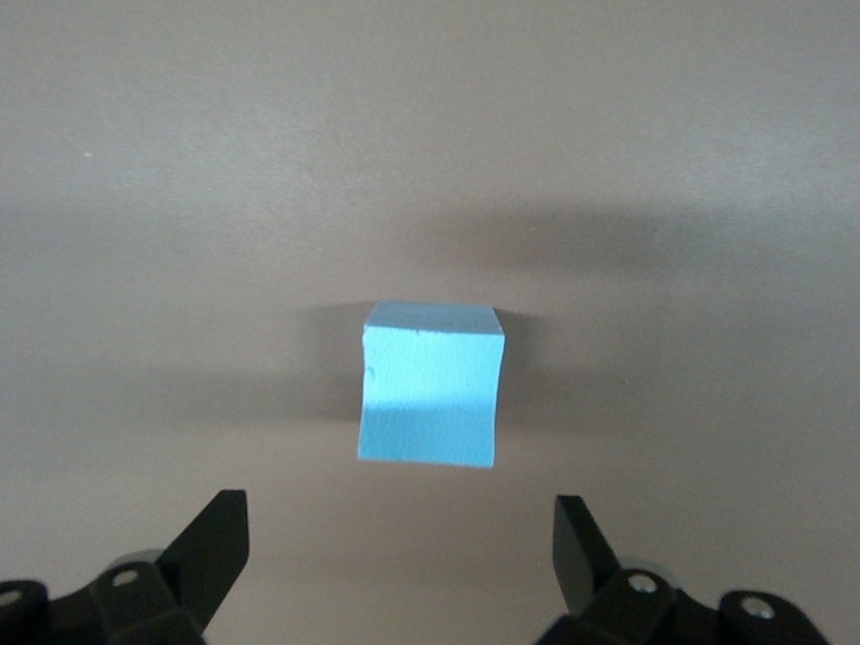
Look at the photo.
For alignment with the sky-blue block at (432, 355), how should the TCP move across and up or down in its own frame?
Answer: You'd move 0.4in right and 1.9in up.
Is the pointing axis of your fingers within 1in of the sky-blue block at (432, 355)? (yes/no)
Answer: no
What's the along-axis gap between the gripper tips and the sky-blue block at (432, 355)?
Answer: Still 2.0in.
